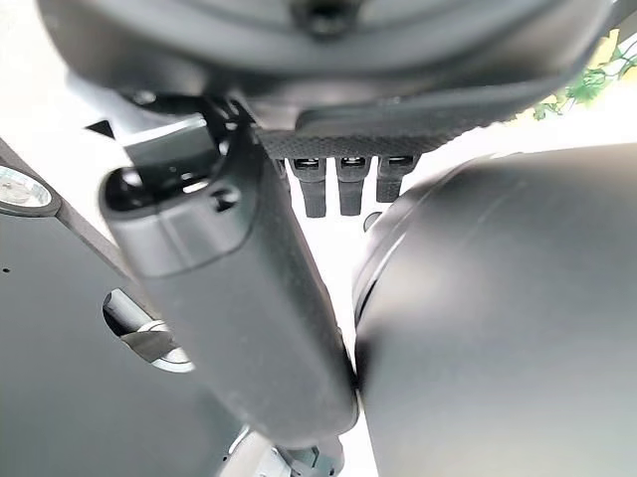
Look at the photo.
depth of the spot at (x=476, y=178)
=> Roughly 3.4 in.
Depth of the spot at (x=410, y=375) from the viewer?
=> Roughly 3.1 in.
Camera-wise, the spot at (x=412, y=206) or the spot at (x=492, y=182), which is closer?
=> The spot at (x=492, y=182).
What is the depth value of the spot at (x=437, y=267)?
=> Roughly 3.3 in.
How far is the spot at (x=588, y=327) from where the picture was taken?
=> Roughly 1.8 in.
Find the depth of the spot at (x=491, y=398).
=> Roughly 2.2 in.
